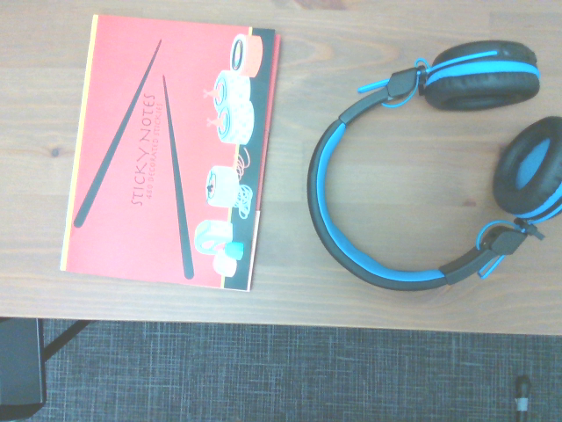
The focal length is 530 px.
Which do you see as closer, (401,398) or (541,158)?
(541,158)

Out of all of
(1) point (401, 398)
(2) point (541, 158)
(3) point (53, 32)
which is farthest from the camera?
(1) point (401, 398)

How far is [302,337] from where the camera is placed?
3.649 feet

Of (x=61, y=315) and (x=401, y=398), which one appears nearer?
(x=61, y=315)

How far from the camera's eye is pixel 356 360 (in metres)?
1.108

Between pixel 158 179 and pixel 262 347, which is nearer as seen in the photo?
pixel 158 179

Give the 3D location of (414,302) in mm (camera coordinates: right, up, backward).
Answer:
(90, -66, -365)

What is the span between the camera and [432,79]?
333 mm

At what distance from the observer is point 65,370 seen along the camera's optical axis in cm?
112.6

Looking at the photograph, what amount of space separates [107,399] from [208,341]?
0.240 metres

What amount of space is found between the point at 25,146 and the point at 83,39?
8.7 centimetres

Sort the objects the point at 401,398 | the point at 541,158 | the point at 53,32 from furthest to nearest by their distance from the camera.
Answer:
the point at 401,398 > the point at 53,32 > the point at 541,158

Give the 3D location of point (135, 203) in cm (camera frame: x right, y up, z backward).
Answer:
(-10.2, 0.2, -37.0)

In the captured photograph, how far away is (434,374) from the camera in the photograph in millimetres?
1105

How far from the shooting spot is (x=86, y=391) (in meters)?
1.120

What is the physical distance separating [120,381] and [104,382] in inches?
1.31

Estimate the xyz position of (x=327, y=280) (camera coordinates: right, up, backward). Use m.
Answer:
(0.031, -0.051, -0.368)

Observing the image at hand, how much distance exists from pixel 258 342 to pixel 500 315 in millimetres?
805

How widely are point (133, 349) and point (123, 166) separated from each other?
2.759ft

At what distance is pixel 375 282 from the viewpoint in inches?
13.28

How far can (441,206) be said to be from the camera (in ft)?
1.204

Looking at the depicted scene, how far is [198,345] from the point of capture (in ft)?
3.662

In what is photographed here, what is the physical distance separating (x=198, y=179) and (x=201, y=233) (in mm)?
37
